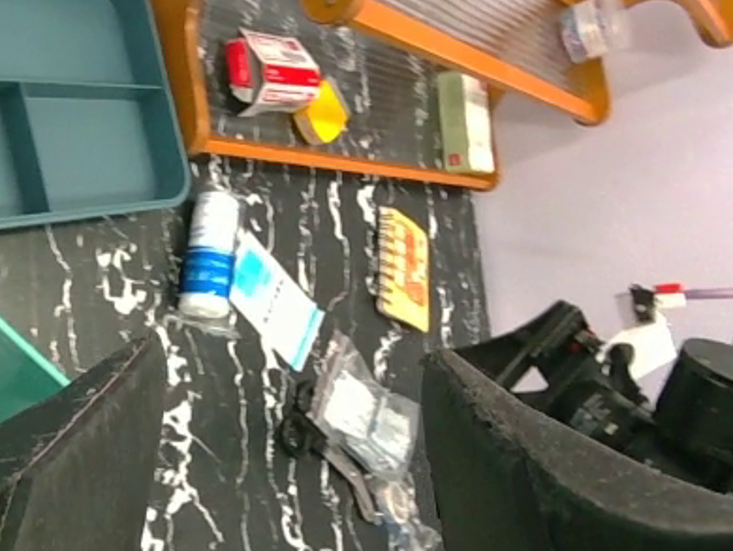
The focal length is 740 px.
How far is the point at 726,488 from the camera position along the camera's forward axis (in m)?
0.446

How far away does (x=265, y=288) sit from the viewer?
0.553 metres

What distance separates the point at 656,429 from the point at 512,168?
487 millimetres

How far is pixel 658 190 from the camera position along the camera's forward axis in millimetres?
822

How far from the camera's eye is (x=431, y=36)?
490mm

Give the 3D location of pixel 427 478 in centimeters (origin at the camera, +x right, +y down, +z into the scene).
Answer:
(5.7, 19.1, 70.6)

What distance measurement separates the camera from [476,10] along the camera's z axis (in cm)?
58.6

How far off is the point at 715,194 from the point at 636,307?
29.7 centimetres

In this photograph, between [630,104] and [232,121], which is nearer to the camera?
[232,121]

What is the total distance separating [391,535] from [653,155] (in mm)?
491

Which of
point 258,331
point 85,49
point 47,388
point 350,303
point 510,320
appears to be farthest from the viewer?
point 510,320

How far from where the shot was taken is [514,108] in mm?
909

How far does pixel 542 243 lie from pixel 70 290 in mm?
610

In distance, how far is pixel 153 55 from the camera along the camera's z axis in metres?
0.464

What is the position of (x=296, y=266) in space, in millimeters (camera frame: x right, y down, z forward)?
(-57, -8, 592)

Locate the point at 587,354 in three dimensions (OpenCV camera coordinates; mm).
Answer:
(154, 55, 532)

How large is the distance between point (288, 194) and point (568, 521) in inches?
21.42

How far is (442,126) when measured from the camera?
2.754 ft

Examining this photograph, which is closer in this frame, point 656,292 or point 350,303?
point 656,292

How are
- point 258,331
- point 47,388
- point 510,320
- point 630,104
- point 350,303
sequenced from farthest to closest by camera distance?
1. point 510,320
2. point 630,104
3. point 350,303
4. point 258,331
5. point 47,388

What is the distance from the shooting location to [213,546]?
18.65 inches

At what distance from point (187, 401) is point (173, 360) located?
0.028 m

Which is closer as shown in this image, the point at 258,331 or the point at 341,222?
the point at 258,331
